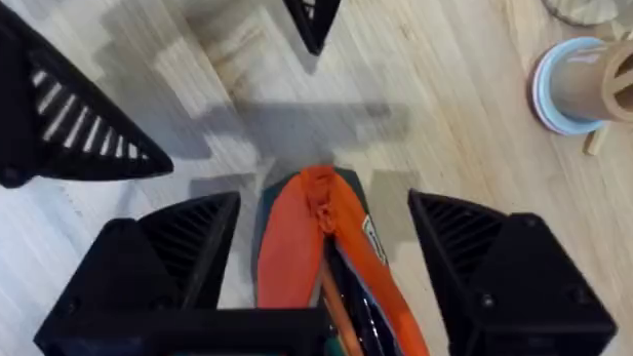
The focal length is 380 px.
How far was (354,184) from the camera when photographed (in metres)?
0.295

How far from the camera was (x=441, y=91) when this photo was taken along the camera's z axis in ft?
1.008

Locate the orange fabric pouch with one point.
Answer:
(325, 260)

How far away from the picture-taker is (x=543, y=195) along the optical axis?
335mm

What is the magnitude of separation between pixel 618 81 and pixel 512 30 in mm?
87

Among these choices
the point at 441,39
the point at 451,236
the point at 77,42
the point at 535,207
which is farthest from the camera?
the point at 535,207

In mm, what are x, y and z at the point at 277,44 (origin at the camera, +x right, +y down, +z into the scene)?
(-30, -101, 283)

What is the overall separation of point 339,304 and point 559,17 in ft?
0.969

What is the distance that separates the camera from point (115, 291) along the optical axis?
0.369 ft

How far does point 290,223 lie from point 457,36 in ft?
0.671

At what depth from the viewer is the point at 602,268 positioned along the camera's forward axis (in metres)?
0.356

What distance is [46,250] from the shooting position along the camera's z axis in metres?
0.280

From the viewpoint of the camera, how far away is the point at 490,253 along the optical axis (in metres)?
0.128

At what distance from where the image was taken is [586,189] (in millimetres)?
341

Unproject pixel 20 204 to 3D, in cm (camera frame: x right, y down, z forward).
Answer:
(-21.4, 1.9, 27.3)

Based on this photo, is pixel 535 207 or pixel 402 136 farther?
pixel 535 207

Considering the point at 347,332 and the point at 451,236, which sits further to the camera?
the point at 347,332

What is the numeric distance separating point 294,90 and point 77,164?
17.1 cm
